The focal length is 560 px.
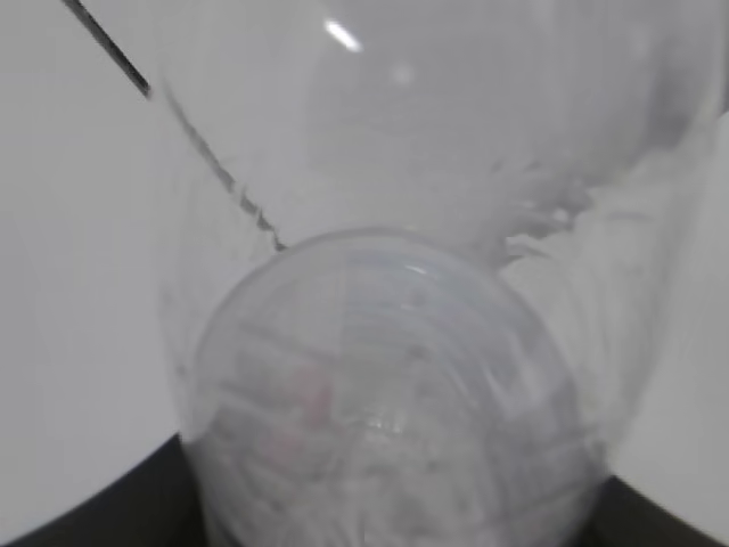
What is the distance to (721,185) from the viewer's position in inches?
14.41

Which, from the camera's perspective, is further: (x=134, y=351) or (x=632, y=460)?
(x=134, y=351)

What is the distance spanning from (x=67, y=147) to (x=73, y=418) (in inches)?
7.63

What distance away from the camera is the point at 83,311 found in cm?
36.1

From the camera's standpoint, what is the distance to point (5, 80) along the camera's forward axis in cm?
30.4

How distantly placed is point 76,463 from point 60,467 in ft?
0.04

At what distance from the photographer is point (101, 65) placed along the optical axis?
308 millimetres

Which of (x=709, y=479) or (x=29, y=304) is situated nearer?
(x=709, y=479)

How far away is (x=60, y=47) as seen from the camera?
0.30 metres

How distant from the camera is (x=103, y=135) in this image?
1.051ft

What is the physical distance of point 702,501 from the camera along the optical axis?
0.777ft

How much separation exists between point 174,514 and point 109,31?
308 millimetres

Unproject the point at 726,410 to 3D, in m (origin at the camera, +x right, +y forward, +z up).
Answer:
(0.166, 0.260, -0.072)

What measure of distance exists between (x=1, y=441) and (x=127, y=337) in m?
0.12

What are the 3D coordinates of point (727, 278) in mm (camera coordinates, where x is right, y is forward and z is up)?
(200, 312, -13)

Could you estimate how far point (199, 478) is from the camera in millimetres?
79

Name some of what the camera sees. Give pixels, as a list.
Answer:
- blurred bottle [387,399]

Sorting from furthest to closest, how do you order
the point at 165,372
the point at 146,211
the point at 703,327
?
the point at 165,372, the point at 146,211, the point at 703,327
